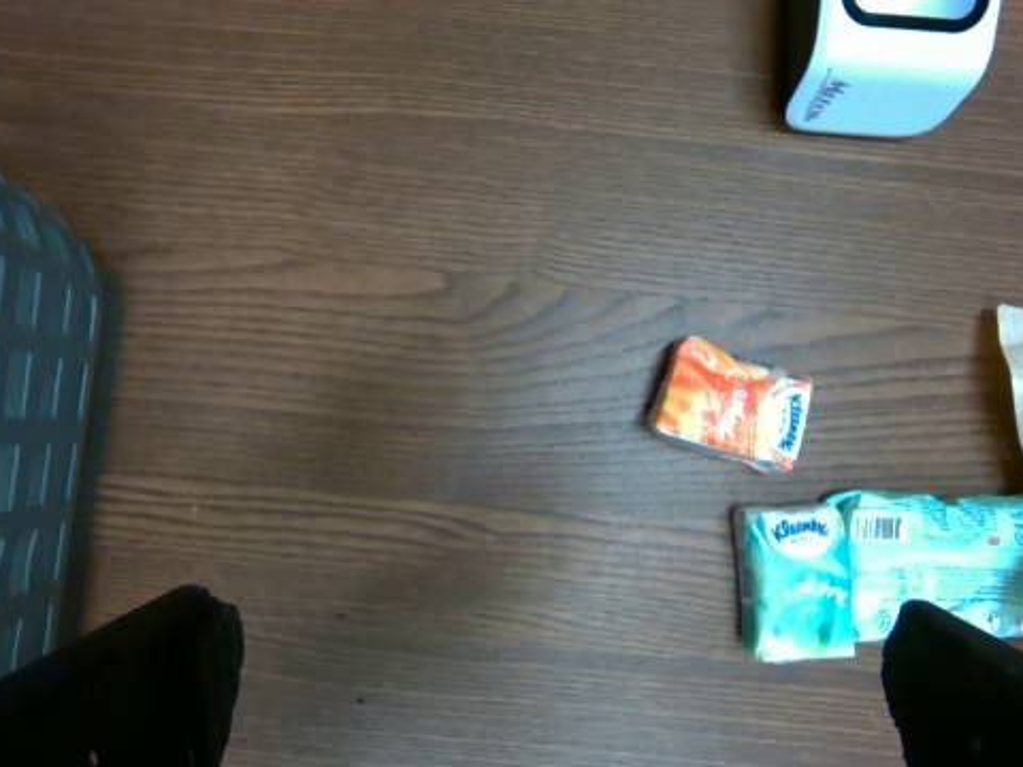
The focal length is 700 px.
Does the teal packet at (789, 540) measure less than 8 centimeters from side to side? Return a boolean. True
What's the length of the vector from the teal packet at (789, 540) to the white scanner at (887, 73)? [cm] 23.7 centimeters
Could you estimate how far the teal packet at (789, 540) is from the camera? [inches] 13.6 inches
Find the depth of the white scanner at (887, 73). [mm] 341 millimeters
